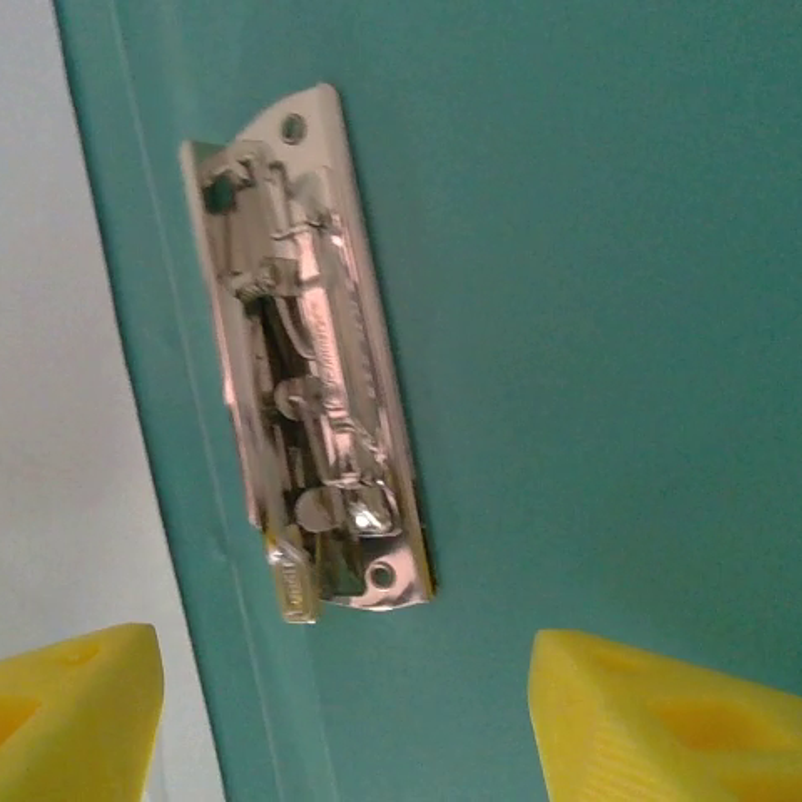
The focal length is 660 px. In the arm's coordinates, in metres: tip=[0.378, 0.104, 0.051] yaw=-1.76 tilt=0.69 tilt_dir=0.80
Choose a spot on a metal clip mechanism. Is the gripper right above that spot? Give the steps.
Metal clip mechanism: at (311, 388)
Going straight down, the gripper lands at: (453, 590)
Gap right in the picture ≈ -0.023 m
Gap up in the picture ≈ 0.037 m
Picture right, in the arm's axes = (cos(yaw), sin(yaw)) = (cos(-1.76), sin(-1.76)) = (-0.188, -0.982)
Picture up, in the arm's axes = (-sin(yaw), cos(yaw)) = (0.982, -0.188)
Move = gap right × picture right + gap up × picture up = -0.023 × (-0.188, -0.982) + 0.037 × (0.982, -0.188) = (0.041, 0.016) m
Goal = tip + move = (0.378, 0.104) + (0.041, 0.016) = (0.419, 0.120) m
Distance to move = √(0.041² + 0.016²) = 0.044 m
Lined up (within 0.02 m)? 0.044 ≥ 0.02, so no
